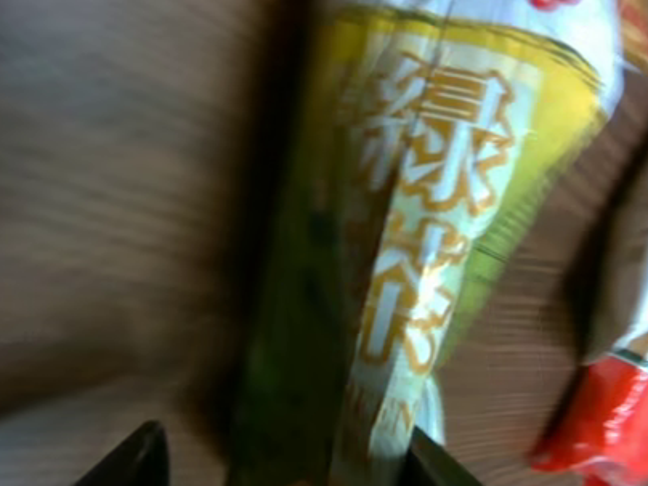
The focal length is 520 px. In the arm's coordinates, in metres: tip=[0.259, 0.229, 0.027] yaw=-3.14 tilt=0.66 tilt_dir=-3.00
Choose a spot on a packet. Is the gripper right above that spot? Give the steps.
Packet: pixel (467, 71)
Spot straight below the gripper: (274, 451)
Gap right in the image ~ 0.026 m
Gap up in the image ~ 0.066 m
Image right, in the arm's axes = (cos(yaw), sin(yaw)) = (cos(-3.14), sin(-3.14)) = (-1.000, -0.002)
Image up, in the arm's axes = (-sin(yaw), cos(yaw)) = (0.002, -1.000)
Move = gap right * image right + gap up * image up = 0.026 * (-1.000, -0.002) + 0.066 * (0.002, -1.000) = (-0.026, -0.066) m
Goal = tip + move = (0.259, 0.229) + (-0.026, -0.066) = (0.233, 0.163) m
Distance to move = sqrt((-0.026)**2 + (-0.066)**2) = 0.071 m
Lined up (within 0.02 m)? 0.071 >= 0.02, so no
